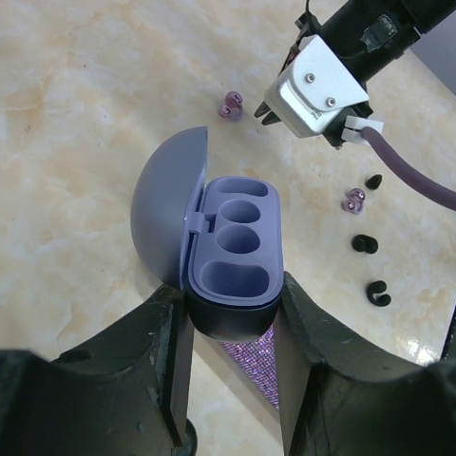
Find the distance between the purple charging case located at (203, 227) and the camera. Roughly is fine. Estimated at 12 centimetres.
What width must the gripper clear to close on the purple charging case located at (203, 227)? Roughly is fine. I'd say 6 centimetres.
